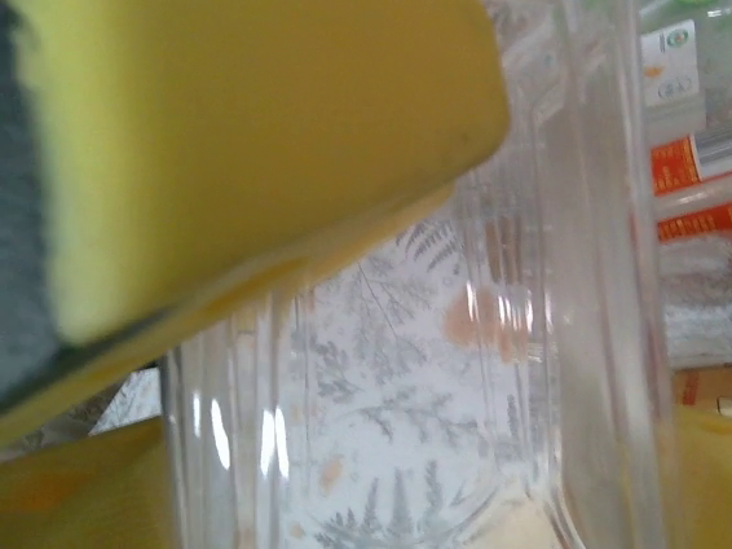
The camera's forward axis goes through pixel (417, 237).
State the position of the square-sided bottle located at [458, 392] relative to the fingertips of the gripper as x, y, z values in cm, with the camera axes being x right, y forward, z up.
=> (2.4, 21.2, -5.8)
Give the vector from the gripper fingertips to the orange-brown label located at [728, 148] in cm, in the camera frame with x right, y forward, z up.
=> (13.5, 12.5, 7.5)
